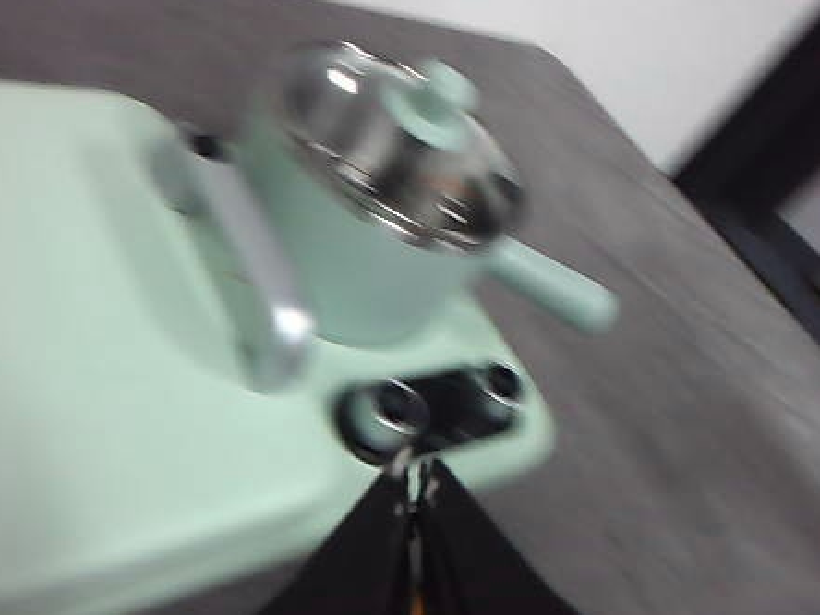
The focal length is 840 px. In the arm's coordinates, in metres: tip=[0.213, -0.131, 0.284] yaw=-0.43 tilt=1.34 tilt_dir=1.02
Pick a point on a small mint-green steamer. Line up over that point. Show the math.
Small mint-green steamer: pixel (390, 194)
Where the gripper would land: below the picture
Offset right in the picture ≈ 0.036 m
Offset up in the picture ≈ 0.274 m
Picture right, in the arm's axes = (cos(yaw), sin(yaw)) = (cos(-0.43), sin(-0.43)) = (0.909, -0.417)
Picture up, in the arm's axes = (-sin(yaw), cos(yaw)) = (0.417, 0.909)
Move = offset right × picture right + offset up × picture up = 0.036 × (0.909, -0.417) + 0.274 × (0.417, 0.909) = (0.147, 0.234) m
Goal = tip + move = (0.213, -0.131) + (0.147, 0.234) = (0.360, 0.103) m
Distance to move = √(0.147² + 0.234²) = 0.276 m
Lined up before the move (within 0.02 m)? 0.276 ≥ 0.02, so no
